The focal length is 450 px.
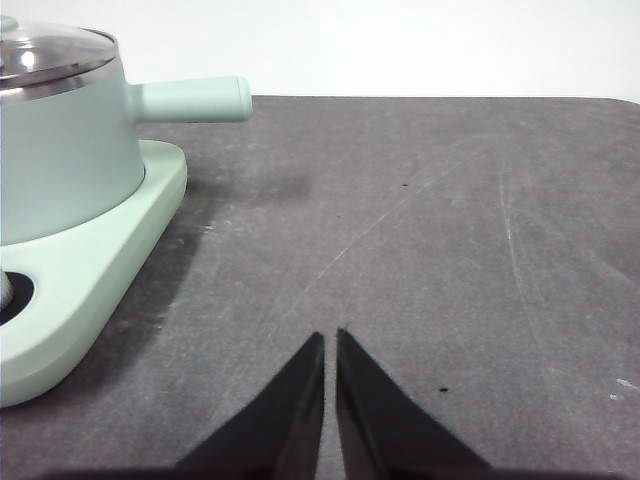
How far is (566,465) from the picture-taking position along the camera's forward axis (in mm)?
211

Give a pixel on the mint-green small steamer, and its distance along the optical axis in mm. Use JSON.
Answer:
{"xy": [60, 151], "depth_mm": 257}

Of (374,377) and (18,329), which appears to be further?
(18,329)

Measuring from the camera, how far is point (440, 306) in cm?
30.0

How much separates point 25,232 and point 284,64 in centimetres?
48.7

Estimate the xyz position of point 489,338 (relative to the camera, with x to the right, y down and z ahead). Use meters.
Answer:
(0.099, 0.061, 0.276)

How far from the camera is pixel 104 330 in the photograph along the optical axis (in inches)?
11.07

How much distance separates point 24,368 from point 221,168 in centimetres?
30.6

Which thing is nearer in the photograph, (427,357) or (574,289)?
(427,357)

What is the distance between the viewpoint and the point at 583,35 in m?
0.62

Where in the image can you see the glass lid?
(50, 55)

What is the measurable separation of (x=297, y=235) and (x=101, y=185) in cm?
14.8

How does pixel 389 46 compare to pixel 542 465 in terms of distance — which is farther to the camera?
pixel 389 46

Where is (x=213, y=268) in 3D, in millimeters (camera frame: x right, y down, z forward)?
(-85, 22, 334)

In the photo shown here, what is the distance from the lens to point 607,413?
0.23 metres

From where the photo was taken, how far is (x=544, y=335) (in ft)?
0.91

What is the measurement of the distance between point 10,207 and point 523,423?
299mm

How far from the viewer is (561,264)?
0.34m

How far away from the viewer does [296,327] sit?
0.28 meters
